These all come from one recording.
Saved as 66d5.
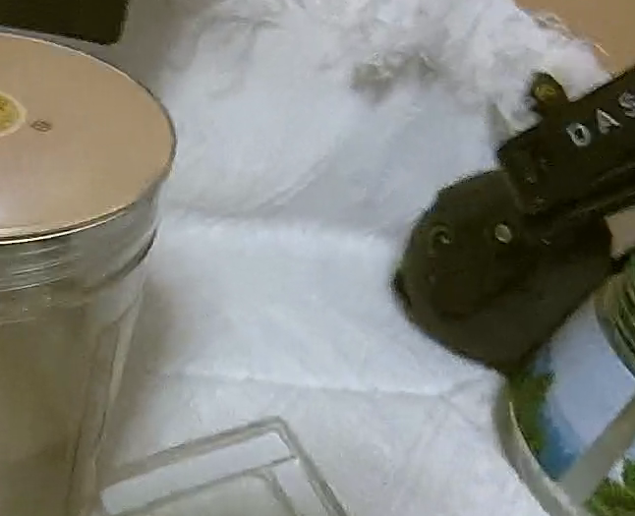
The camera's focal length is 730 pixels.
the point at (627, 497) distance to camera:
7.8 in
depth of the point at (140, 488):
7.0 in
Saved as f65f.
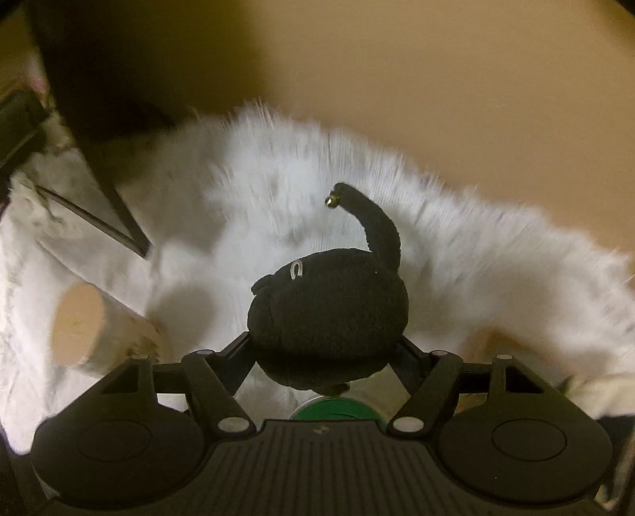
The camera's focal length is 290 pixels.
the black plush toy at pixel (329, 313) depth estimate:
4.2 in
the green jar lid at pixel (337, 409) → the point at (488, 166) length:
7.3 in
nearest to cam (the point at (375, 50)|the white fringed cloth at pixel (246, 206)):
the point at (375, 50)
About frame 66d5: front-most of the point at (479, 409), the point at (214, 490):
the point at (214, 490)
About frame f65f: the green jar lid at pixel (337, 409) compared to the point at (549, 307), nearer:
the green jar lid at pixel (337, 409)
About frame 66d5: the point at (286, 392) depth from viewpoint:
8.8 in
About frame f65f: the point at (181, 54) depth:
7.4 in
